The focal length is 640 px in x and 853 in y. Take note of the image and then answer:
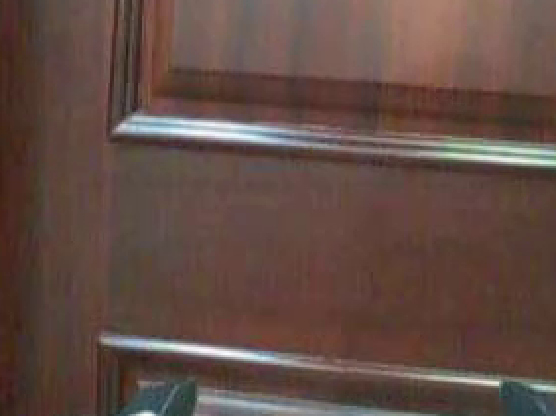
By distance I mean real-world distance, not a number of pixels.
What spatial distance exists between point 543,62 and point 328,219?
194 mm

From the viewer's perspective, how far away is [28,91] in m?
0.550

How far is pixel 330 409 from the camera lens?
519 millimetres

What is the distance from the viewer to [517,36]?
19.47 inches

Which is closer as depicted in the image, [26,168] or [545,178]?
[545,178]

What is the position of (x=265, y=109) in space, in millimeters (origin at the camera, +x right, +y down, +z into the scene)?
(-10, -61, 526)

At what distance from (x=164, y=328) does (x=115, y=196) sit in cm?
9.2

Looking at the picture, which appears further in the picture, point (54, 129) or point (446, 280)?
point (54, 129)

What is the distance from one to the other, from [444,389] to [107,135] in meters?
0.316

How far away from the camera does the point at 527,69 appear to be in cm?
49.4

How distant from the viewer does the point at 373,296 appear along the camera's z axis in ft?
1.682

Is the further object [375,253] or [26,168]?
[26,168]

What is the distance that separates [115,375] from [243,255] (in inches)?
5.17

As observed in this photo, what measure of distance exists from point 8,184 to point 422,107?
13.68 inches

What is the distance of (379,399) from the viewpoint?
1.682ft

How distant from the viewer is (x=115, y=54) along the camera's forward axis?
0.541 metres

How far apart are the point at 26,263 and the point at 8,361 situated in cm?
6.4

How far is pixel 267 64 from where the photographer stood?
0.524 metres

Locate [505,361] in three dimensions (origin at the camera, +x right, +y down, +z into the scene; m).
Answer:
(0.179, 0.090, 0.497)

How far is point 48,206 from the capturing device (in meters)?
0.550

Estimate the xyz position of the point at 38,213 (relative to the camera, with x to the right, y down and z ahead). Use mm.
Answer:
(-200, 3, 551)
